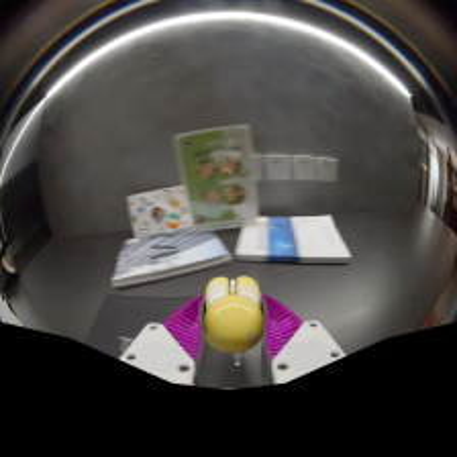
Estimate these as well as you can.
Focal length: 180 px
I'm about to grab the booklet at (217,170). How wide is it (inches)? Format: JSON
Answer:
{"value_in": 7.8}
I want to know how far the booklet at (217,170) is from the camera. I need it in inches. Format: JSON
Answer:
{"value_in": 19.6}
